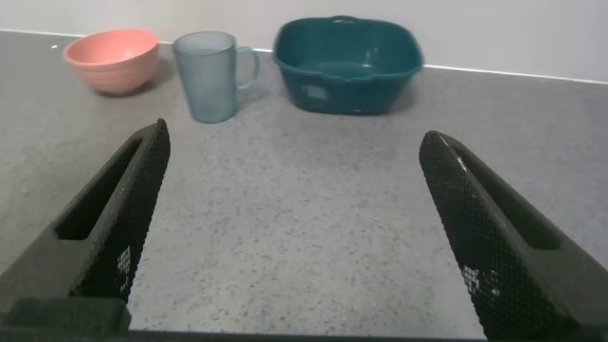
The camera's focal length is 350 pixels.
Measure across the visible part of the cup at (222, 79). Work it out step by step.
Physical size ≈ 12.4 cm
Edge pixels: (208, 31), (233, 115)
Size in the image = sqrt((233 - 208)^2 + (115 - 31)^2) = 88 px
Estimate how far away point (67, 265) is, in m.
0.069
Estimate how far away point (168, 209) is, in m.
0.380
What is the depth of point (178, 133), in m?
0.487
